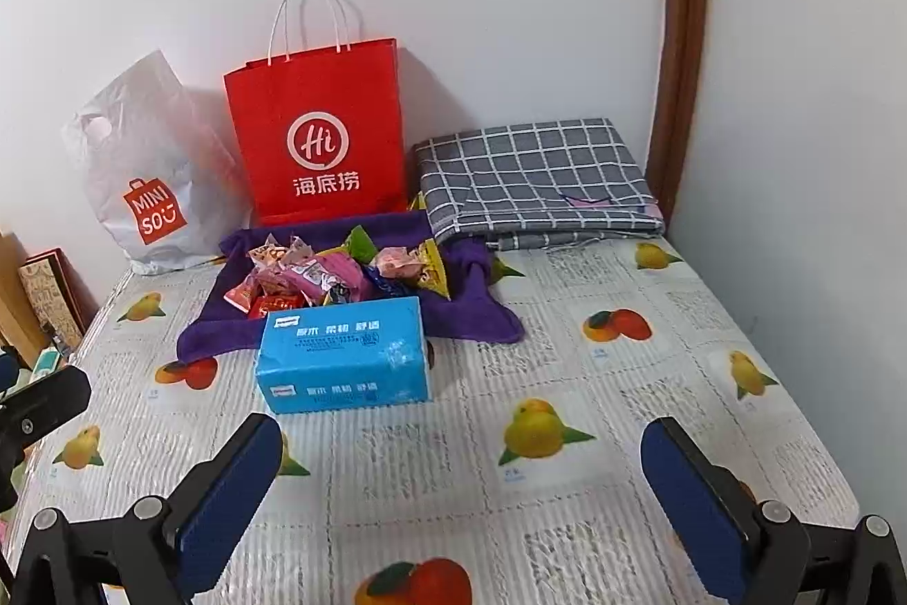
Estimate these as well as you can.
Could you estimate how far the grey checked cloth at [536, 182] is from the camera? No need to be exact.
Roughly 24 inches.
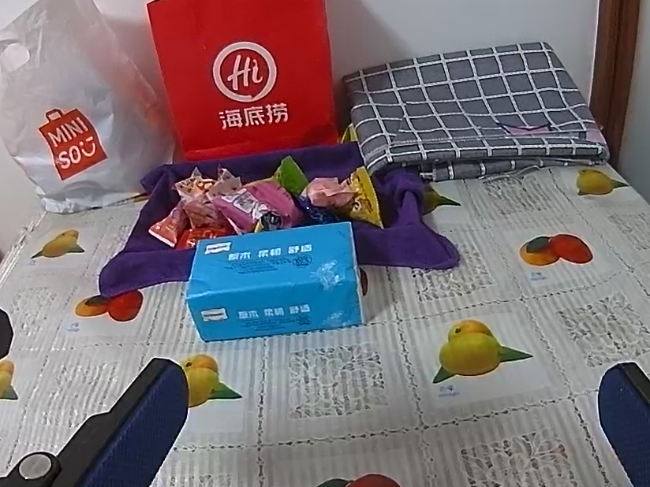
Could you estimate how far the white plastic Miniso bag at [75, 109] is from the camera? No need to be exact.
Roughly 21 inches.
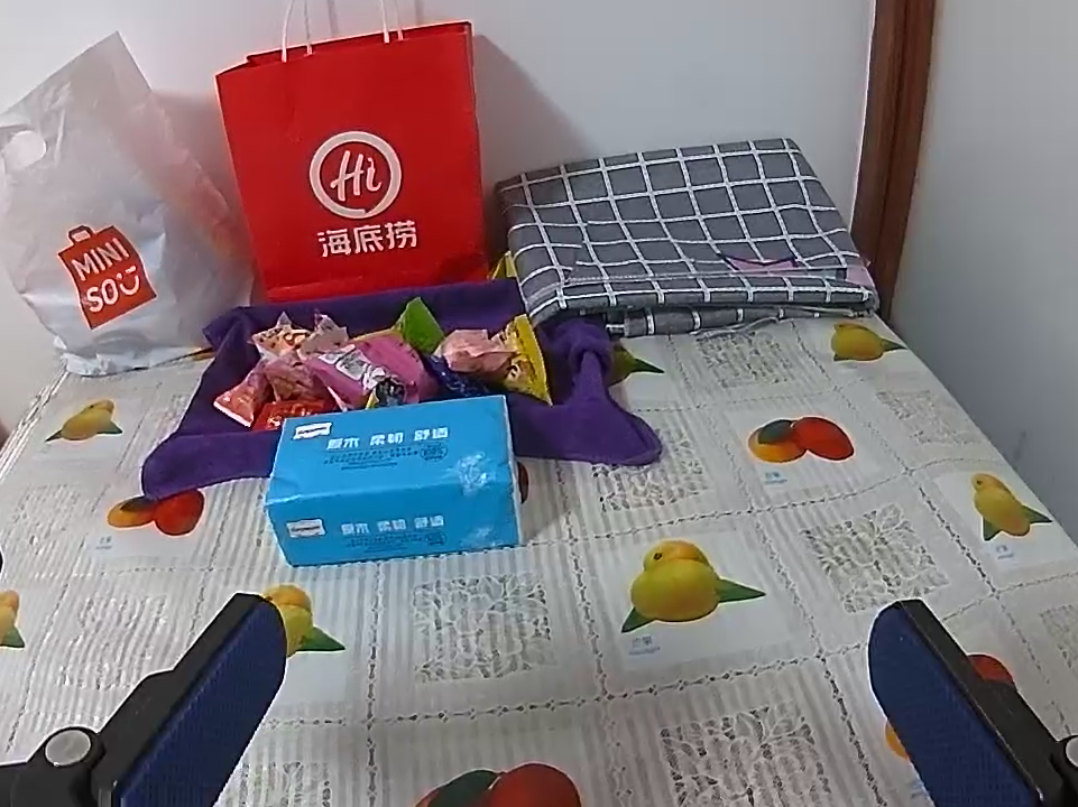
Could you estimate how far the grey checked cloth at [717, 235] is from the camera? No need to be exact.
Roughly 27 inches.
